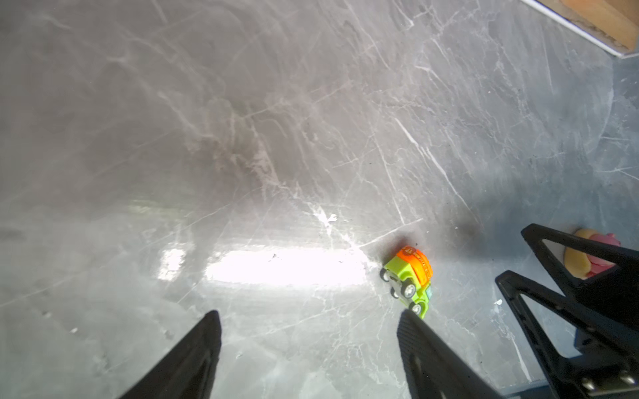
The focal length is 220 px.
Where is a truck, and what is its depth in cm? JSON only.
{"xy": [411, 276], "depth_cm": 18.6}
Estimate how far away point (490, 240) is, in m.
0.24
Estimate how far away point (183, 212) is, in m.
0.15
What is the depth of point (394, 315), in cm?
22.1
